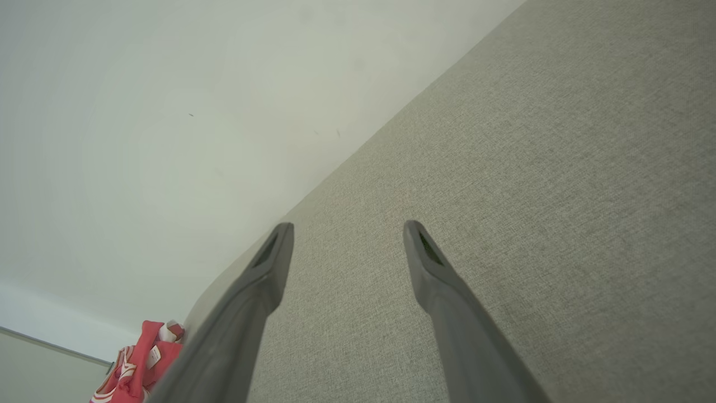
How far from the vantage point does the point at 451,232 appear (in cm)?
20.3

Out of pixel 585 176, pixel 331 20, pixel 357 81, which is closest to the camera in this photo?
pixel 585 176

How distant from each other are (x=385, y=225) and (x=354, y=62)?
395 millimetres

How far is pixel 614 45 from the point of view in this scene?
0.19m

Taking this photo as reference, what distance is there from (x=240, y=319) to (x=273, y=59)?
556 mm

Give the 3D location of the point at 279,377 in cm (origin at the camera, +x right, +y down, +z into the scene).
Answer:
(-7.3, 14.4, 25.4)

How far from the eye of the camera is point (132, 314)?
3.192ft

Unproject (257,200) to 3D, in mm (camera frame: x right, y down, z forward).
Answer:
(-255, -58, 693)

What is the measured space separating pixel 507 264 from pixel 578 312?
42 mm

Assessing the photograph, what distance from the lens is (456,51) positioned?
500mm

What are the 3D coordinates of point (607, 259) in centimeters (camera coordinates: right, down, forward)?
(12.3, 1.8, 13.2)

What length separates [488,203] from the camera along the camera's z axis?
19.4cm

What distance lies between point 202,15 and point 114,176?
439 millimetres

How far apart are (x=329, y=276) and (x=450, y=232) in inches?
5.21

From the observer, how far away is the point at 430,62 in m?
0.51

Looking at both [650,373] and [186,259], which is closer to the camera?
[650,373]

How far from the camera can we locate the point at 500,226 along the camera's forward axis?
17.8 centimetres

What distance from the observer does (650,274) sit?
118mm

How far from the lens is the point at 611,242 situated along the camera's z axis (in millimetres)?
134

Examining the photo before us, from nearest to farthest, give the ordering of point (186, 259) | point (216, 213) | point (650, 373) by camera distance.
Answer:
point (650, 373)
point (216, 213)
point (186, 259)

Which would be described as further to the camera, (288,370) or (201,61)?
(201,61)

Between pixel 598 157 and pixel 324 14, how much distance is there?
48.5cm

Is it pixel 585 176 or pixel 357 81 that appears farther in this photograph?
pixel 357 81
